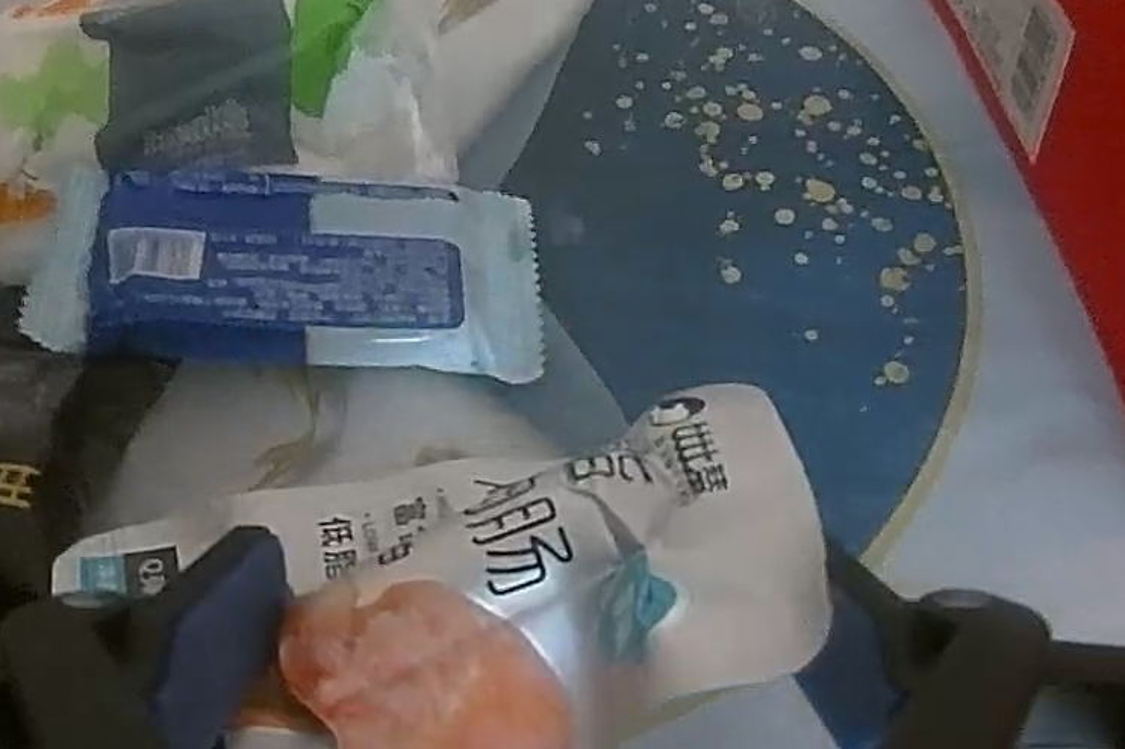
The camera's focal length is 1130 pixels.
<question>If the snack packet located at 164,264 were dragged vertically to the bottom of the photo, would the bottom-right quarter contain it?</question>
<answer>No.</answer>
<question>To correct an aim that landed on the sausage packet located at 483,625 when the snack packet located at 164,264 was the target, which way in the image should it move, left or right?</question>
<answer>Left.</answer>
